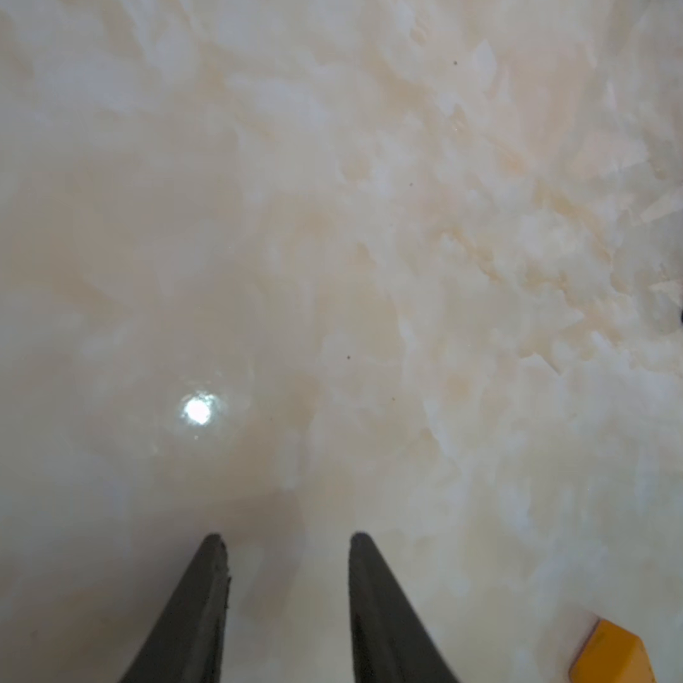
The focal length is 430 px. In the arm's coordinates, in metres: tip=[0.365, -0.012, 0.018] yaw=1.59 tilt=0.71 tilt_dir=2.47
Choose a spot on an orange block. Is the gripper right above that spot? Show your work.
Orange block: pixel (615, 666)
Spot straight below the gripper: (270, 542)
Gap right in the image ~ 0.136 m
Gap up in the image ~ -0.066 m
Image right, in the arm's axes = (cos(yaw), sin(yaw)) = (cos(1.59), sin(1.59)) = (-0.019, 1.000)
Image up, in the arm's axes = (-sin(yaw), cos(yaw)) = (-1.000, -0.019)
Move = gap right * image right + gap up * image up = 0.136 * (-0.019, 1.000) + (-0.066) * (-1.000, -0.019) = (0.063, 0.137) m
Target = tip + move = (0.365, -0.012) + (0.063, 0.137) = (0.428, 0.125) m
Length of the move = sqrt(0.063**2 + 0.137**2) = 0.151 m
Lined up (within 0.02 m)? 0.151 >= 0.02, so no
